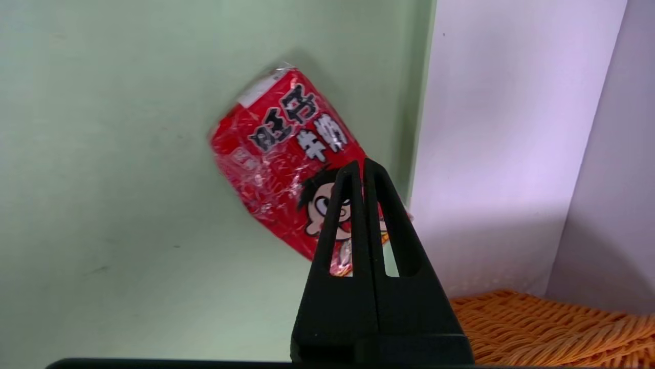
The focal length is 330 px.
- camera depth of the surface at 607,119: 9.3 inches
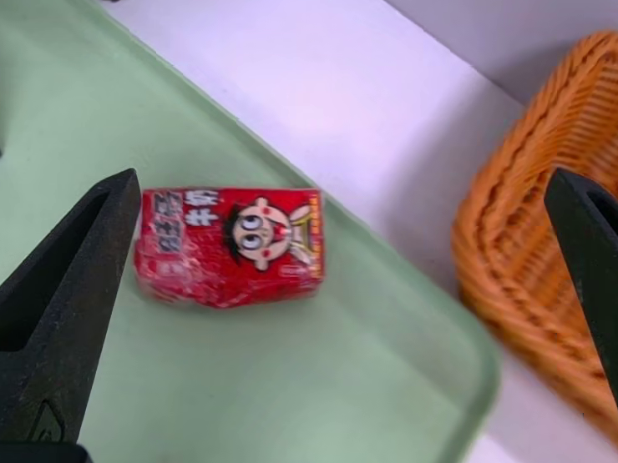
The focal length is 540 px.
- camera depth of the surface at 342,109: 13.3 inches
